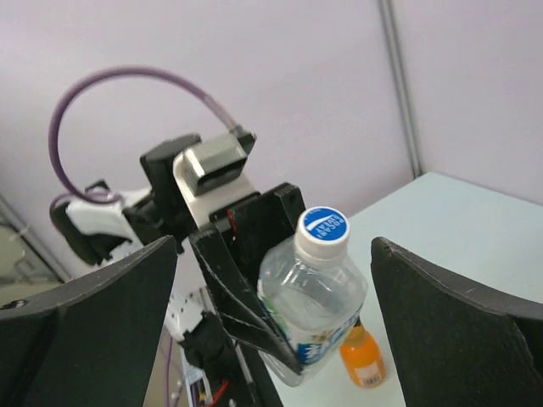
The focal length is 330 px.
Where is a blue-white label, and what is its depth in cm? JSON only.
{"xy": [325, 224], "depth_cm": 19.0}
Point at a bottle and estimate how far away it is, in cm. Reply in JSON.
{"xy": [359, 351], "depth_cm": 50.0}
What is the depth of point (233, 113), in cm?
81.8
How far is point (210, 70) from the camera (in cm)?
76.9
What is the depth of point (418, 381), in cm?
9.9
